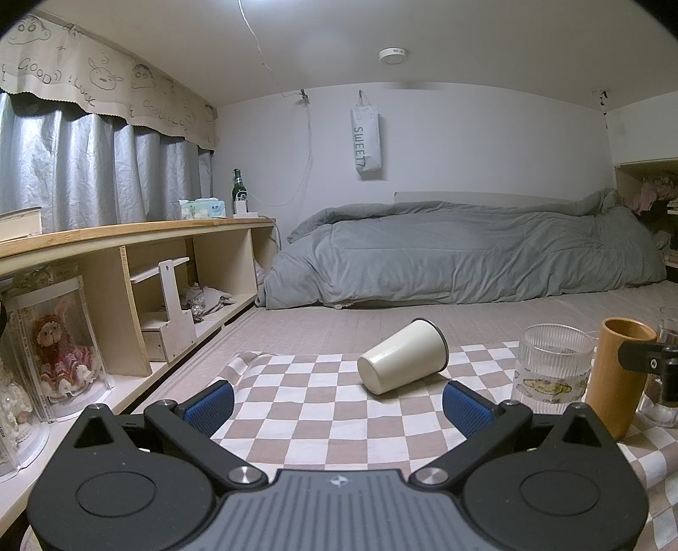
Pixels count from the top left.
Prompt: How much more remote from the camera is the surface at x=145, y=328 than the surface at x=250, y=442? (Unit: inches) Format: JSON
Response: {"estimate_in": 10.0}

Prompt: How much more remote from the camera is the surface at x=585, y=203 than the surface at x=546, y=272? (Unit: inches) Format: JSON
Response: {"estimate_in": 8.0}

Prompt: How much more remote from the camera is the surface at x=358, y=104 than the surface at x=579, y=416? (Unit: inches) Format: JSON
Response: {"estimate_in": 47.4}

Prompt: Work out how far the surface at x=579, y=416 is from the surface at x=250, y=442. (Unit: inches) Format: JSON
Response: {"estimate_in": 12.5}

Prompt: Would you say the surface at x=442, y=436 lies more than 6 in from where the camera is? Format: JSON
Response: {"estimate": true}

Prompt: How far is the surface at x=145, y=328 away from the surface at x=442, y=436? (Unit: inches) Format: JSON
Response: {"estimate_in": 22.9}

